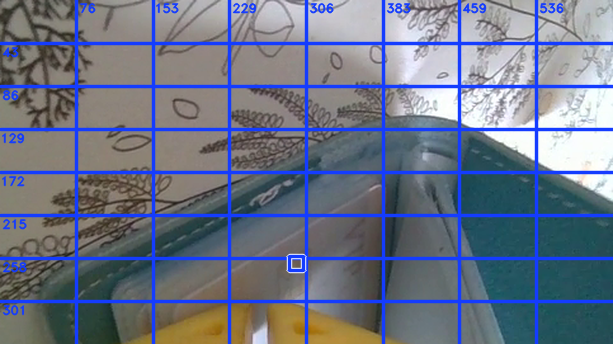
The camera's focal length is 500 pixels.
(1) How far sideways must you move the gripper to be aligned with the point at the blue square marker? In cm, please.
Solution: Right by 0.7cm
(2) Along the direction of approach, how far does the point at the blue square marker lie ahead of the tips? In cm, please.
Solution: 0.6cm
